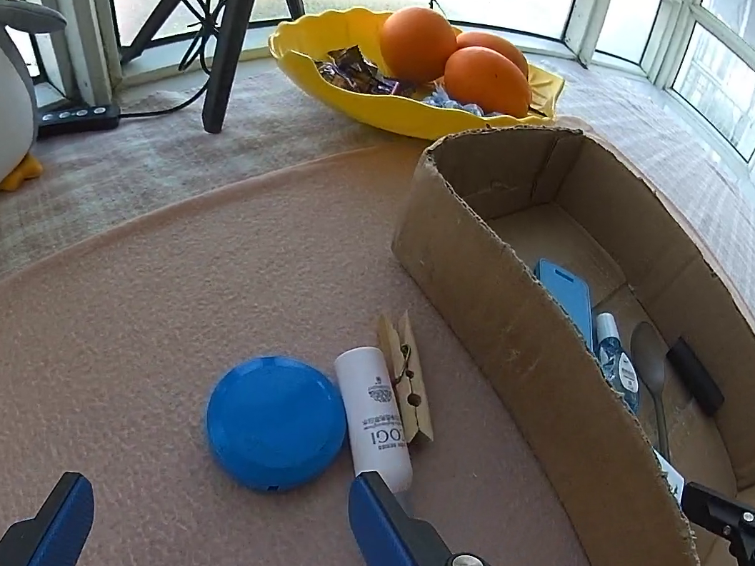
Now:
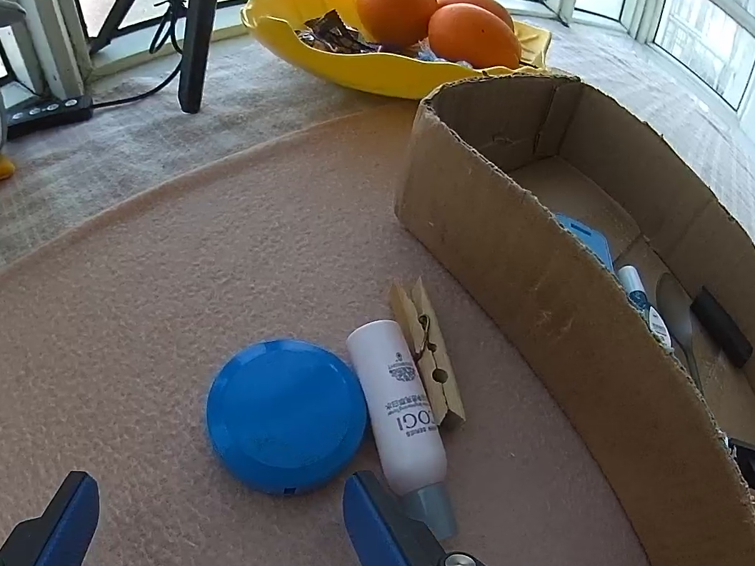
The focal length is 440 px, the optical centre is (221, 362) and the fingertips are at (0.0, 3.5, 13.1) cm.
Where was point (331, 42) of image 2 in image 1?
[350, 77]
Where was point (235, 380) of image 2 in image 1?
[233, 388]
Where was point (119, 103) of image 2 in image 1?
[145, 116]
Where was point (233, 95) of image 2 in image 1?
[254, 120]
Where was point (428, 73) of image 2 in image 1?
[438, 117]
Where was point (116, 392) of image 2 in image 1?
[127, 389]
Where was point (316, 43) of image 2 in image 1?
[336, 78]
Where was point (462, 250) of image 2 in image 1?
[447, 289]
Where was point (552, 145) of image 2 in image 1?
[549, 193]
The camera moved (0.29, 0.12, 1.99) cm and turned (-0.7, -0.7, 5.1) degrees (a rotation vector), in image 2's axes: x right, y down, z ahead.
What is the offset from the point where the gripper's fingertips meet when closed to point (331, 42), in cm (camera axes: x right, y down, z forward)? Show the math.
Match in image 1: (350, 77)
Lens distortion: too large to triangulate
Estimated depth ~ 22.2 cm
Right of the camera ~ 7.0 cm
Down from the camera ~ -20.6 cm
Offset = (right, down, depth) - fingertips = (7.0, -20.6, 22.2) - (0.0, 3.5, 13.1) = (7.0, -24.1, 9.1) cm
Between the fingers? no
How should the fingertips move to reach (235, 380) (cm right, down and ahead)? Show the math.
Match in image 1: (233, 388)
Lens distortion: small
Corrected for the turn = (233, 388) rotated by (0.7, 0.7, -5.1) degrees = (240, 381)
Parallax in x = 240 - 235 = 5 px, too small to triangulate
Estimated depth ~ 13.5 cm
Right of the camera = (x - centre x) * depth / focal length = (235 - 221) * 13.5 / 440 = 0.4 cm
Down from the camera = (y - centre y) * depth / focal length = (380 - 362) * 13.5 / 440 = 0.6 cm
Offset = (right, down, depth) - fingertips = (0.4, 0.6, 13.5) - (0.0, 3.5, 13.1) = (0.4, -2.9, 0.4) cm
Between the fingers? no
